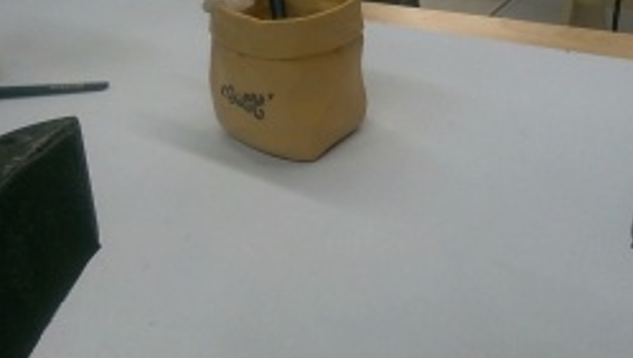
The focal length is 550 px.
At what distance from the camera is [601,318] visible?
18.9cm

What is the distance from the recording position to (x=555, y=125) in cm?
29.4

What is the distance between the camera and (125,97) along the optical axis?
367mm

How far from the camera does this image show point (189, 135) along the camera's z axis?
1.050ft

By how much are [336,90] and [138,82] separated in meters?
0.178

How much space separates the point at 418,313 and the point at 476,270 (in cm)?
3.1

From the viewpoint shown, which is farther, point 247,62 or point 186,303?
point 247,62

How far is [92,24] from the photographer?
0.503m

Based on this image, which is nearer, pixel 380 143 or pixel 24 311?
pixel 24 311

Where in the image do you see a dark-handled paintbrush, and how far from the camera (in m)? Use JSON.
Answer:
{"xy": [19, 92], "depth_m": 0.380}

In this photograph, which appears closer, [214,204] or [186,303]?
[186,303]

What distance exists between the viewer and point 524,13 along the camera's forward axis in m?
2.362

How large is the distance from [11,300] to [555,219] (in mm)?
213

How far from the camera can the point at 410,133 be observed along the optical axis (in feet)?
0.989

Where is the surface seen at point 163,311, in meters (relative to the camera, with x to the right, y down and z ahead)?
(-0.058, 0.050, 0.212)

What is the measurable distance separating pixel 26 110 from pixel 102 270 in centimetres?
18.7

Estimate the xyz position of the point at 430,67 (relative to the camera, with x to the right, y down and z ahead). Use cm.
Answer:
(7.7, -7.6, 36.8)

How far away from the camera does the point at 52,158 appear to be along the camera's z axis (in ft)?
0.259

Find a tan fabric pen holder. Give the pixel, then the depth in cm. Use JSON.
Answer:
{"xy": [288, 87], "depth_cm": 26.1}
